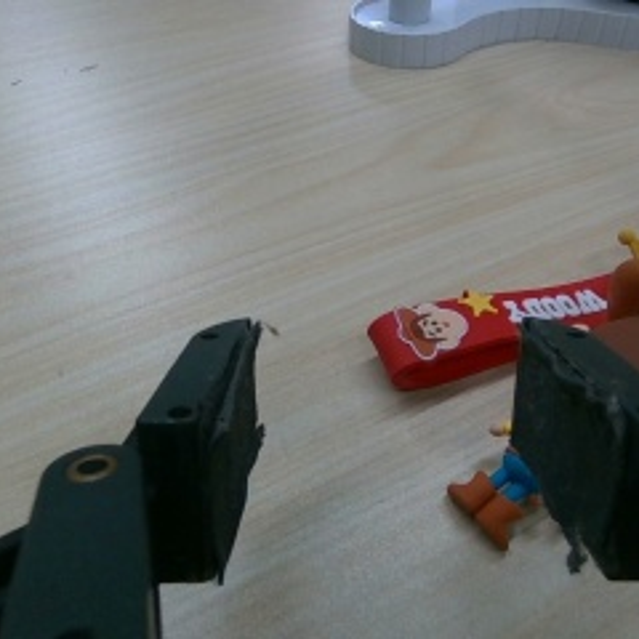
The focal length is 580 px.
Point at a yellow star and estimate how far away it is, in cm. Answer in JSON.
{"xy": [480, 299], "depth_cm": 14.7}
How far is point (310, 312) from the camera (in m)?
0.160
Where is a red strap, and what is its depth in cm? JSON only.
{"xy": [448, 339], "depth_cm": 13.5}
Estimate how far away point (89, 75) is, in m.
0.266
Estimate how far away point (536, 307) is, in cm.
14.9
